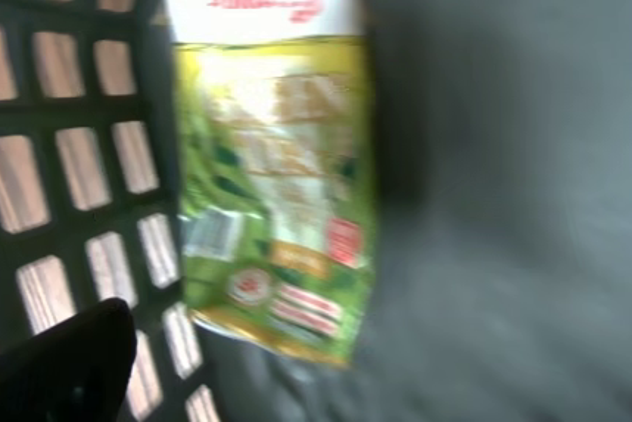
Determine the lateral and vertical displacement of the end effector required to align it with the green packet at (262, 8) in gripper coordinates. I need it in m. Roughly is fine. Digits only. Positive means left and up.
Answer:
(+0.03, +0.05)
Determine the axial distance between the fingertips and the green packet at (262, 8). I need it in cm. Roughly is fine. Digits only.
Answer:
7
